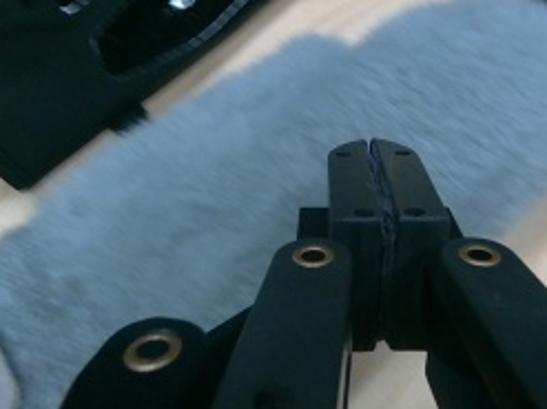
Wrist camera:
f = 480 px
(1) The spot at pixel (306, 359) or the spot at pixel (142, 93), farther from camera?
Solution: the spot at pixel (142, 93)
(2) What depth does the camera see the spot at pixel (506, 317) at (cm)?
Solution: 5.9 centimetres
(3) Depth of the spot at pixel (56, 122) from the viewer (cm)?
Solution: 16.7 centimetres
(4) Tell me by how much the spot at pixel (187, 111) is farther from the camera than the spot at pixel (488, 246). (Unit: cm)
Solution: 9.4 centimetres
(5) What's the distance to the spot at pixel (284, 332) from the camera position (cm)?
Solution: 6.1 centimetres
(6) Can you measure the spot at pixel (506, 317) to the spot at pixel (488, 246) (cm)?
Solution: 1.9 centimetres
